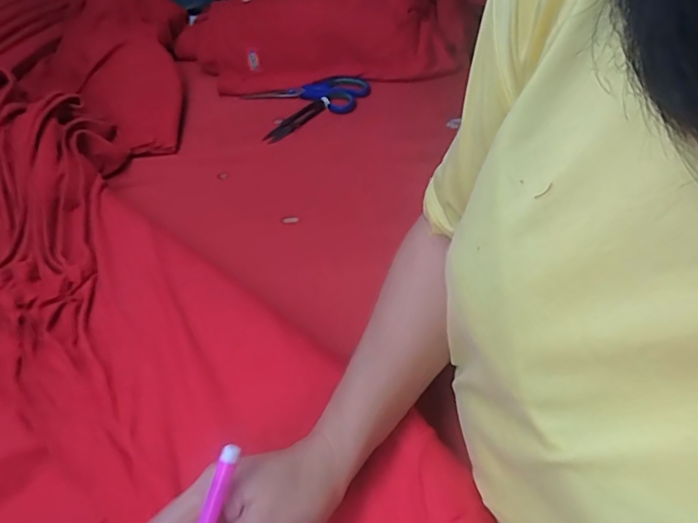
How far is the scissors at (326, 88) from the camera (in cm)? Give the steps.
Opposite edges: (242, 95), (367, 95)
True size parallel to the image plane ≈ 18.0 cm
Apparent size = 367 − 242 = 125 px
Focal length ≈ 480 px
Depth = focal length × true size ÷ apparent size = 480 × 18.0 ÷ 125 = 69.1 cm
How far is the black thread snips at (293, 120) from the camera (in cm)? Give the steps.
Opposite edges: (264, 140), (328, 98)
True size parallel to the image plane ≈ 10.4 cm
Apparent size = √((328 − 264)² + (140 − 98)²) = 77 px
Depth = focal length × true size ÷ apparent size = 480 × 10.4 ÷ 77 = 64.8 cm
